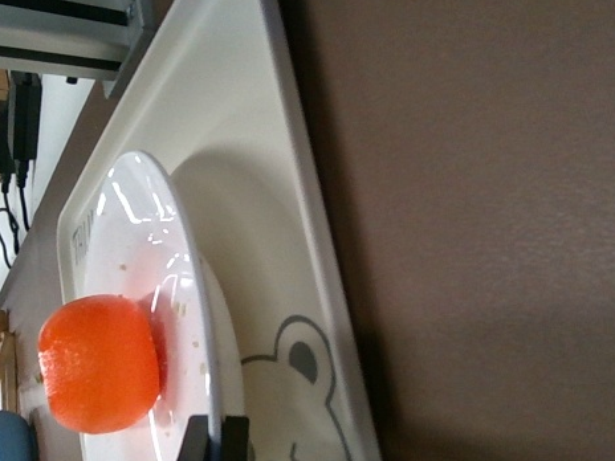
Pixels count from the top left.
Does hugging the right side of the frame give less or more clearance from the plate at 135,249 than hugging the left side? More.
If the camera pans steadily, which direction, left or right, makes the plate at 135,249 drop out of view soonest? Right.
